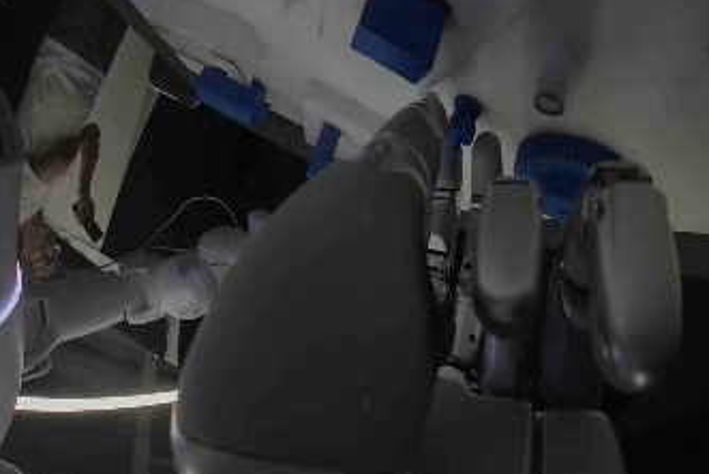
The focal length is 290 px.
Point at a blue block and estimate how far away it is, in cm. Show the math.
Position in the image: (401, 24)
Endpoints: (364, 4), (437, 46)
Span in pixels = √((437 - 364)² + (46 - 4)²) = 84 px
Actual span ≈ 2.0 cm
Distance from the camera = focal length × actual span / span in pixels = 290 × 2.0 / 84 = 6.9 cm
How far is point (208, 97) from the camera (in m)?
0.231
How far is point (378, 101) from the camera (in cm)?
17.6
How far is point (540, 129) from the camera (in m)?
0.118
